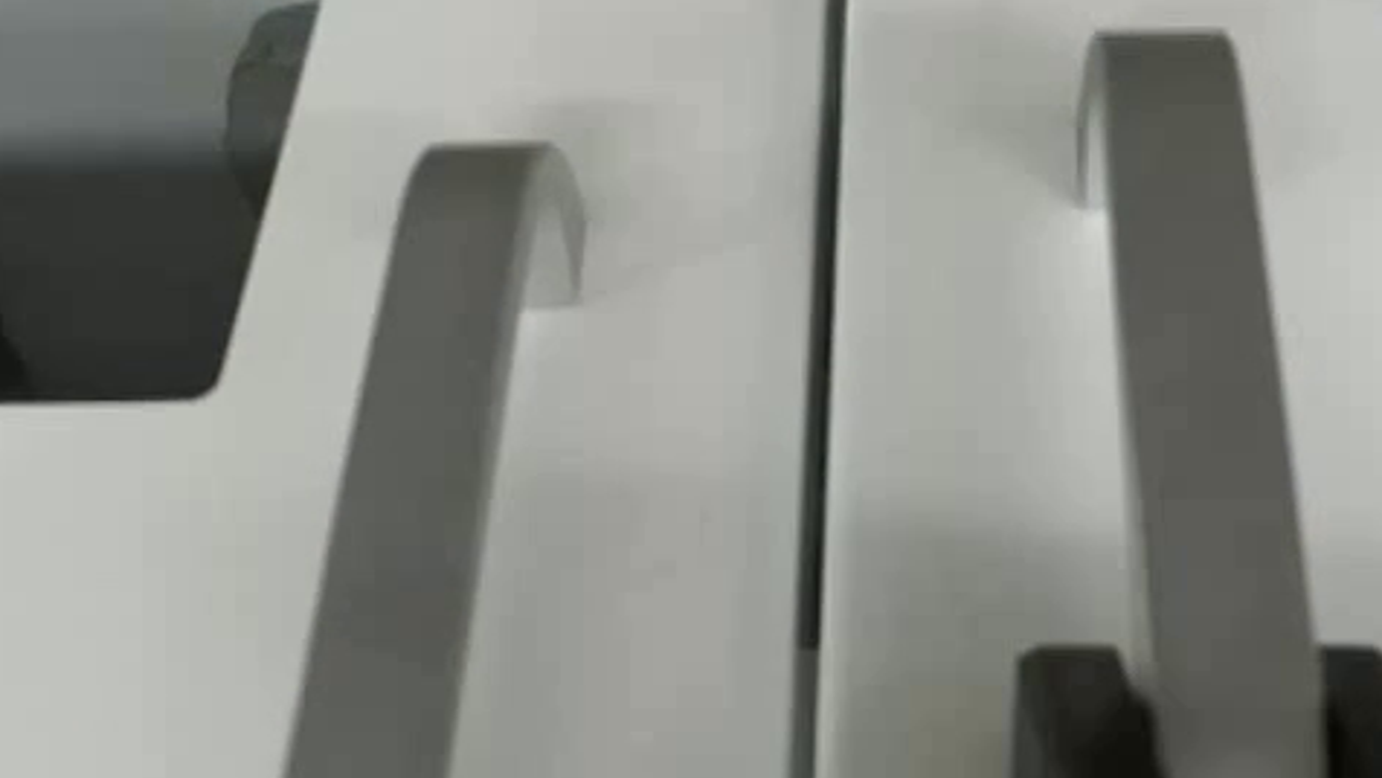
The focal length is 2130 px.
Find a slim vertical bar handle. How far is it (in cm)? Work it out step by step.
Position in the image: (1223, 651)
Opposite edges: (1132, 540), (1299, 518)
Apparent size = √((1299 − 1132)² + (540 − 518)²) = 168 px
Actual size ≈ 1.3 cm
Depth = focal length × actual size ÷ apparent size = 2130 × 1.3 ÷ 168 = 16.5 cm
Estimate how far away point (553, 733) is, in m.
0.20
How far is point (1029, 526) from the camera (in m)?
0.20
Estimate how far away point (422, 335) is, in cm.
20.5
